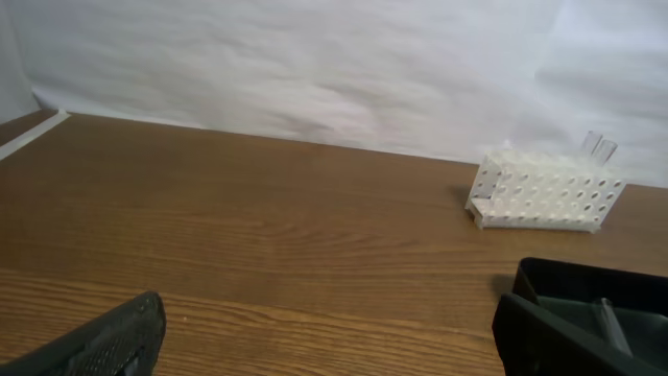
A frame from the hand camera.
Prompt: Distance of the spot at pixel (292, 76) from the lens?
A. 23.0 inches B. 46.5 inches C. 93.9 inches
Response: A.

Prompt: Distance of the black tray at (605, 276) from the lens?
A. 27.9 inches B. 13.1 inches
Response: B.

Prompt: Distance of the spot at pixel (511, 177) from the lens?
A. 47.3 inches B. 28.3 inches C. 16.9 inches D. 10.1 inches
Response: C.

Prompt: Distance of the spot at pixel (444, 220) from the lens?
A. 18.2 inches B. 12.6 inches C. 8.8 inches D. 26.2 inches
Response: A.

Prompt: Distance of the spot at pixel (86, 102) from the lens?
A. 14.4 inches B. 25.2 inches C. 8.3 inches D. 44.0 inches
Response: B.

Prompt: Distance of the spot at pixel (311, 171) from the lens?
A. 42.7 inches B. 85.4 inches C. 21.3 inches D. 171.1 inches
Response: C.

